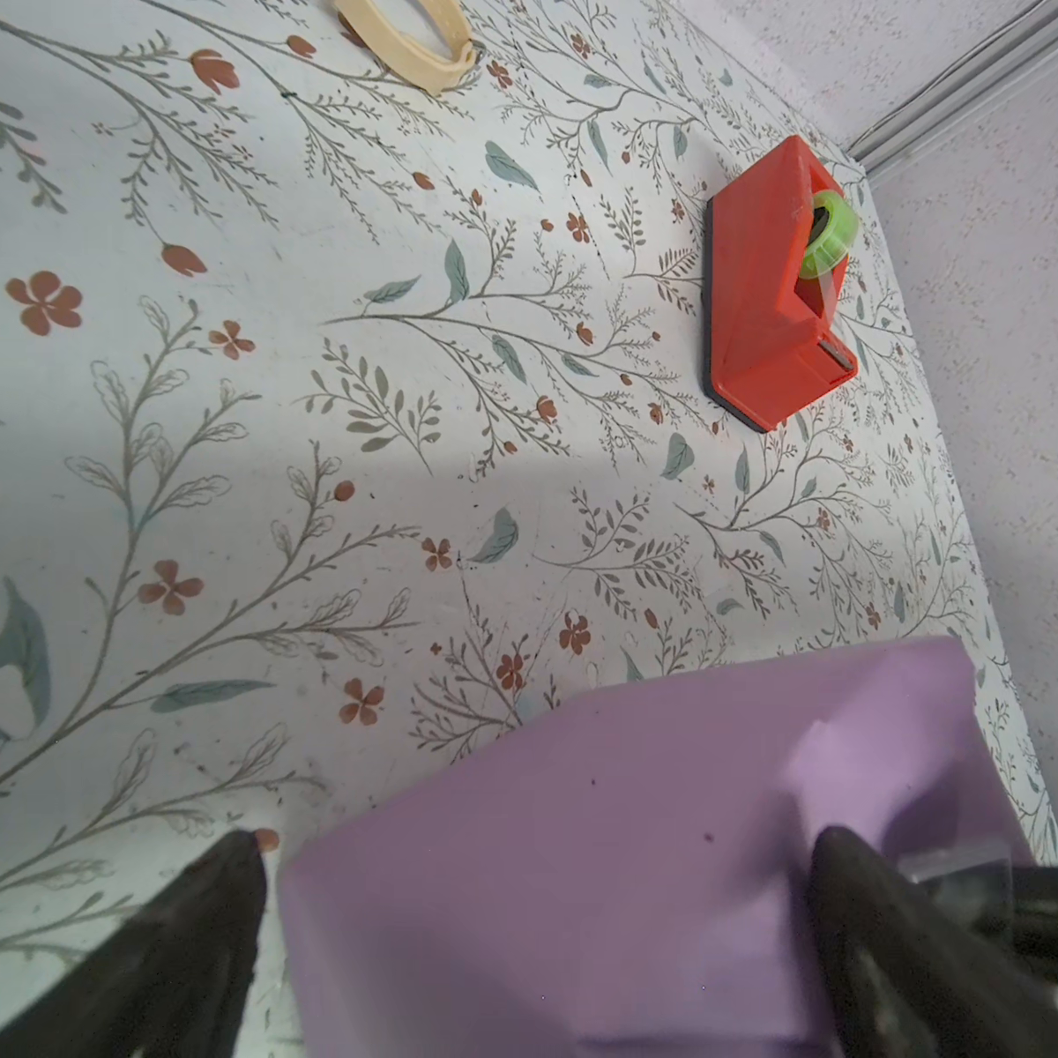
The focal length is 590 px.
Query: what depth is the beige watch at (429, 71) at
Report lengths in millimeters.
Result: 255 millimeters.
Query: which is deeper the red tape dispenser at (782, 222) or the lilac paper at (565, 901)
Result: The red tape dispenser.
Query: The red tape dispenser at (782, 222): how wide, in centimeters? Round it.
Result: 8 centimeters.
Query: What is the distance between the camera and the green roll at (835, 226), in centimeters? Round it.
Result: 34 centimeters.
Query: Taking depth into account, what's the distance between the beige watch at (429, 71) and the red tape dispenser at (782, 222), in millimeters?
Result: 210 millimeters.
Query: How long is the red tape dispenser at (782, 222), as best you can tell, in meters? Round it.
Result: 0.16 meters.
